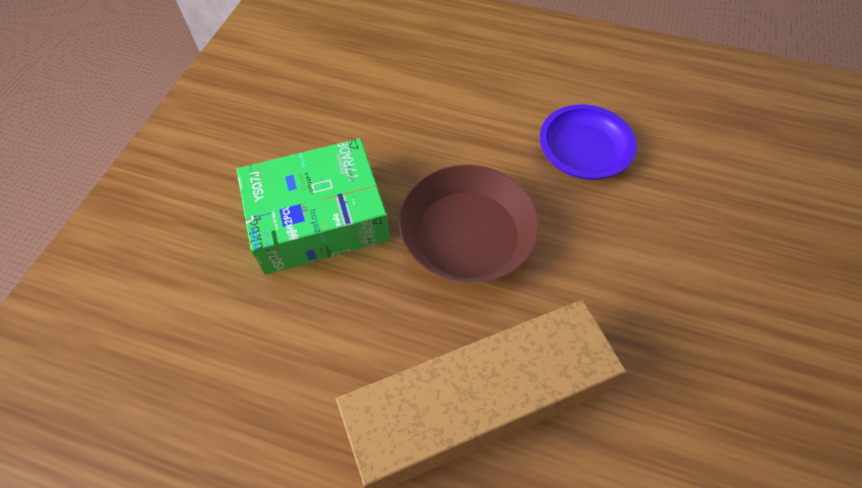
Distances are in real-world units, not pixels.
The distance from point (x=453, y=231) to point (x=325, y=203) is 87 mm.
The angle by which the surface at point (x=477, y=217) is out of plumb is 90 deg.
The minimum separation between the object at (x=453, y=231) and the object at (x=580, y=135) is 41 mm.
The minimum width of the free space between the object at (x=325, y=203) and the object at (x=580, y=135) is 126 mm.
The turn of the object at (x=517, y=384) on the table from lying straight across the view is 22 deg.
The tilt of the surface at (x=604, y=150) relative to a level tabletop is 0 deg.
